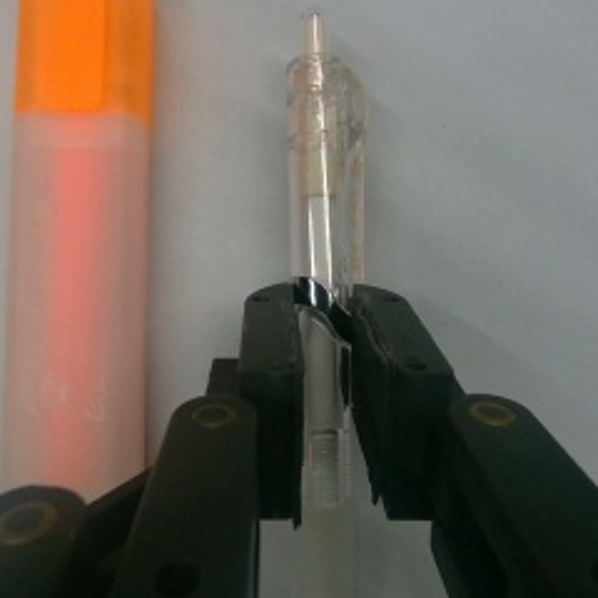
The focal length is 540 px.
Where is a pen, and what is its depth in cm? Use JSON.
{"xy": [325, 93], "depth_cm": 9.7}
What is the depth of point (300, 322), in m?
0.091
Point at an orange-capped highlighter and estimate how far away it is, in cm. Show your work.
Location: (75, 355)
Edge pixels: (10, 247), (145, 251)
Apparent size = sqrt((145 - 10)^2 + (251 - 247)^2) = 135 px
Real size ≈ 2.6 cm
Depth = focal length * real size / apparent size = 540 * 2.6 / 135 = 10.4 cm
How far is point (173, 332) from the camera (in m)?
0.116
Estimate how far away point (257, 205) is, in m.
0.118
